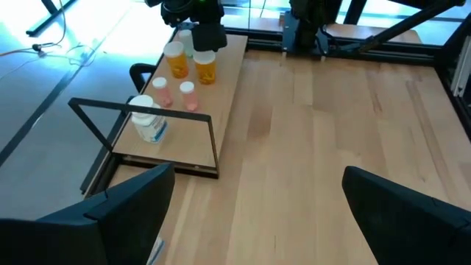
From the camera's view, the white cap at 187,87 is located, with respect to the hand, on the left.
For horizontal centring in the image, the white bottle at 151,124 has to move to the right.
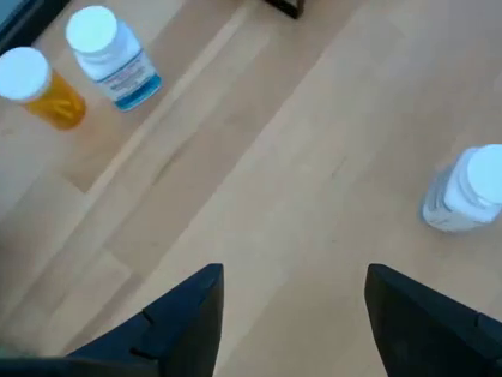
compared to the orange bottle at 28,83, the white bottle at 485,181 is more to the right in this shot.
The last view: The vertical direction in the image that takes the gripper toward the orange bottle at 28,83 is up.
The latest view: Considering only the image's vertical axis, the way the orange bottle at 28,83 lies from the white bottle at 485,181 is up.
